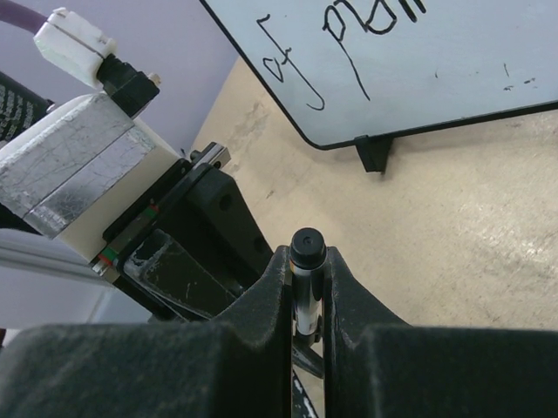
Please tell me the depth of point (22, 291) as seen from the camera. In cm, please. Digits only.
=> 78.9
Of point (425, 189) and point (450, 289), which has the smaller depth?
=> point (450, 289)
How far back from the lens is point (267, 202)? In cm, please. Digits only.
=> 46.0
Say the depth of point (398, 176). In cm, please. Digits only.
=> 30.3
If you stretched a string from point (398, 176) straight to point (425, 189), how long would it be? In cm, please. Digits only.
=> 3.1
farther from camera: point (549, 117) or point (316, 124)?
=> point (316, 124)
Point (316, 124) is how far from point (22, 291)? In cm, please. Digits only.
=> 74.0
